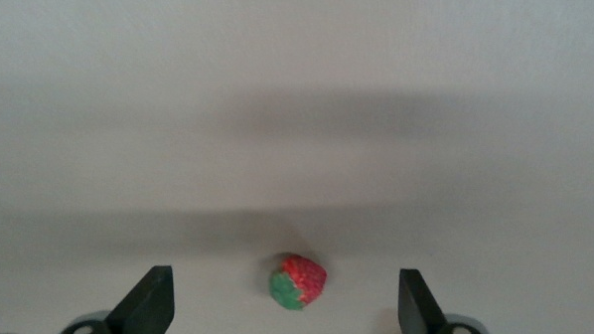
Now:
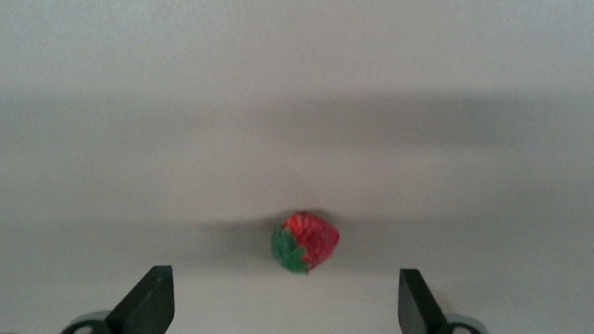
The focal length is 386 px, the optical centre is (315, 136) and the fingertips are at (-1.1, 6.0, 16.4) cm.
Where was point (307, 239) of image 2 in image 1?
[302, 282]
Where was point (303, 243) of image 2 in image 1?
[299, 284]
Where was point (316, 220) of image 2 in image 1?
[309, 263]
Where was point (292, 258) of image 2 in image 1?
[290, 299]
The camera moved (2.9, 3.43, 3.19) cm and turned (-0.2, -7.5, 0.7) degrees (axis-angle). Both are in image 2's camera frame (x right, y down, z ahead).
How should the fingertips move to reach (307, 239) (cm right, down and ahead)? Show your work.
In image 1: (302, 282)
Lens distortion: small
Corrected for the turn = (302, 282) rotated by (0.2, 7.5, -0.7) degrees = (354, 281)
Disparity in x = 354 − 307 = 47 px
Pixels from centre = 354 − 315 = 39 px
Depth = (focal length × move right − pixels from centre × move ahead) ÷ disparity = (386 × 2.9 − 39 × 3.19) ÷ 47 = (1119.4 − 124.41) ÷ 47 = 994.99 ÷ 47 = 21.2 cm
Right of the camera = (x − centre x) × depth ÷ focal length = (307 − 315) × 21.2 ÷ 386 = -0.4 cm
Down from the camera = (y − centre y) × depth ÷ focal length = (239 − 136) × 21.2 ÷ 386 = 5.7 cm
From the fingertips = (right, down, depth) − fingertips = (-0.4, 5.7, 21.2) − (-1.1, 6.0, 16.4) = (0.7, -0.3, 4.8) cm
Would the fingertips close on that exact spot? no
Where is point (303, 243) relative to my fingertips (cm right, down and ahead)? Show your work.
In image 1: (299, 284)
Lens distortion: small
Corrected for the turn = (299, 284) rotated by (0.2, 7.5, -0.7) degrees = (351, 283)
Disparity in x = 351 − 303 = 48 px
Pixels from centre = 351 − 315 = 36 px
Depth = (focal length × move right − pixels from centre × move ahead) ÷ disparity = (386 × 2.9 − 36 × 3.19) ÷ 48 = (1119.4 − 114.84) ÷ 48 = 1004.56 ÷ 48 = 20.9 cm
Right of the camera = (x − centre x) × depth ÷ focal length = (303 − 315) × 20.9 ÷ 386 = -0.6 cm
Down from the camera = (y − centre y) × depth ÷ focal length = (243 − 136) × 20.9 ÷ 386 = 5.8 cm
From the fingertips = (right, down, depth) − fingertips = (-0.6, 5.8, 20.9) − (-1.1, 6.0, 16.4) = (0.5, -0.2, 4.5) cm
Would the fingertips close on that exact spot? no
